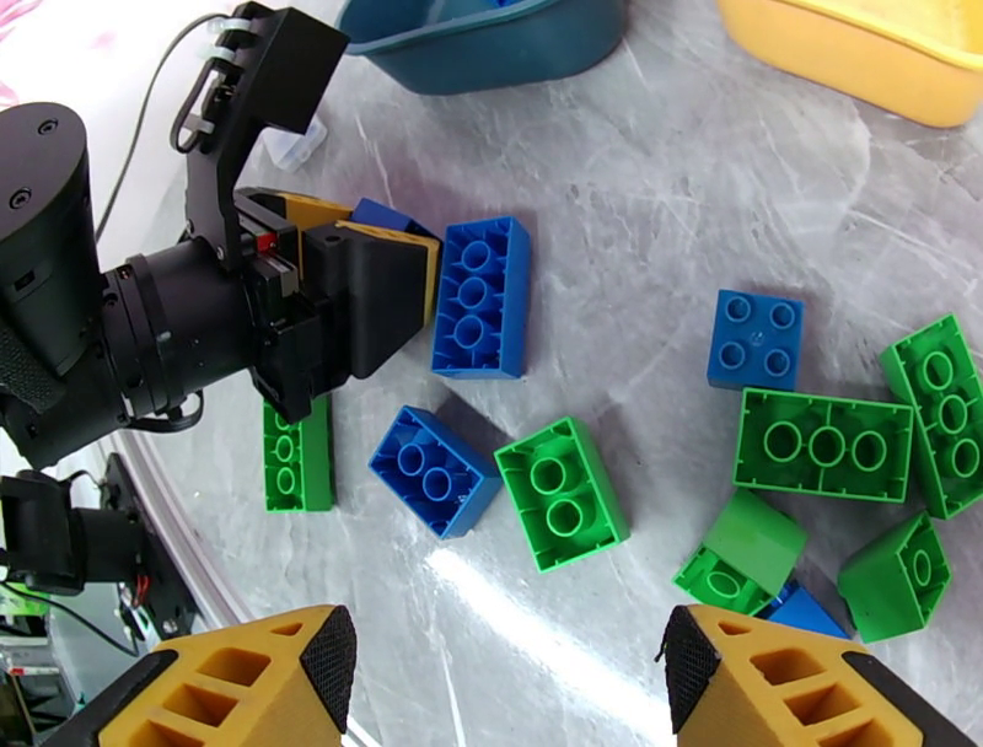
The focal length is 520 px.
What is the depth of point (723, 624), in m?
0.078
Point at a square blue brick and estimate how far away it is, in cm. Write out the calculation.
Location: (438, 476)
Endpoints: (386, 436), (482, 513)
Size in the image = sqrt((482 - 386)**2 + (513 - 436)**2) = 123 px
True size ~ 5.1 cm
Depth = focal length * true size / size in the image = 520 * 5.1 / 123 = 21.6 cm
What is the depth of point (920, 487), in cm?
13.6
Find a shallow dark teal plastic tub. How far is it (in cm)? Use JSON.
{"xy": [438, 48], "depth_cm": 20.5}
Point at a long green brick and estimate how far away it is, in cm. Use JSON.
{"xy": [834, 447], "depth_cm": 14.3}
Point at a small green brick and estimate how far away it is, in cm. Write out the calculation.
Location: (554, 473)
Endpoints: (538, 432), (586, 556)
Size in the image = sqrt((586 - 538)**2 + (556 - 432)**2) = 133 px
True size ~ 4.9 cm
Depth = focal length * true size / size in the image = 520 * 4.9 / 133 = 19.2 cm
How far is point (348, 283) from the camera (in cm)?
17.9
